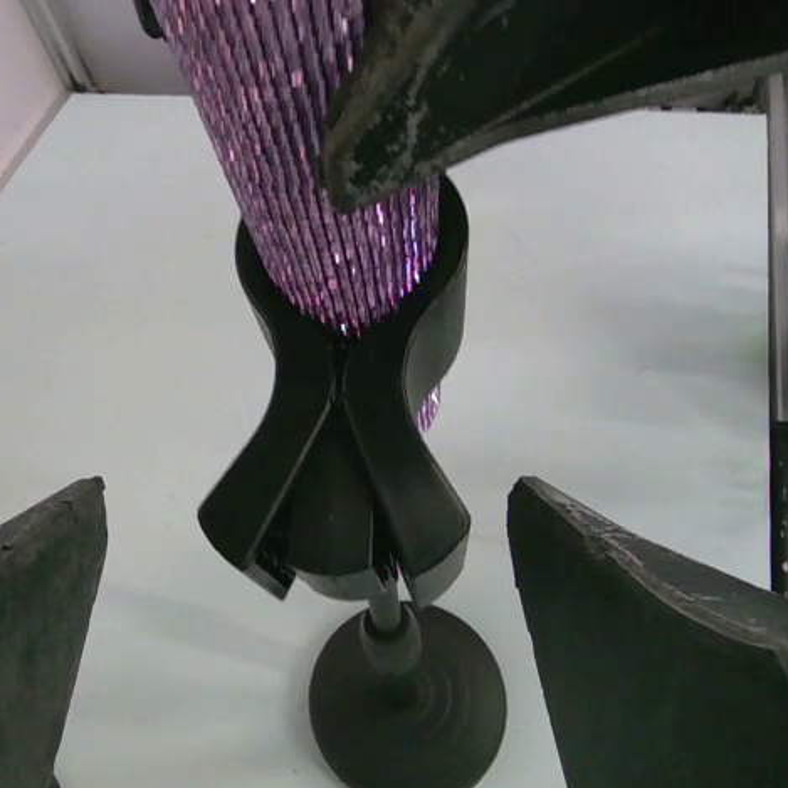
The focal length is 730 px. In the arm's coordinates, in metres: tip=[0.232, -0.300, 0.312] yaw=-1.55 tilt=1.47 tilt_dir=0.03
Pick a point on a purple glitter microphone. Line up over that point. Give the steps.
Purple glitter microphone: pixel (262, 51)
Spot straight below the gripper: (306, 496)
Offset right in the image ~ 0.011 m (as if seen from straight overhead; perspective puts the point's pixel left of the landing spot)
Offset up in the image ~ 0.023 m
Image right, in the arm's axes = (cos(yaw), sin(yaw)) = (cos(-1.55), sin(-1.55)) = (0.021, -1.000)
Image up, in the arm's axes = (-sin(yaw), cos(yaw)) = (1.000, 0.021)
Move = offset right * image right + offset up * image up = 0.011 * (0.021, -1.000) + 0.023 * (1.000, 0.021) = (0.023, -0.011) m
Goal = tip + move = (0.232, -0.300) + (0.023, -0.011) = (0.255, -0.311) m
Length of the move = sqrt(0.023**2 + (-0.011)**2) = 0.025 m
Lined up already (within 0.02 m)? 0.025 >= 0.02, so no
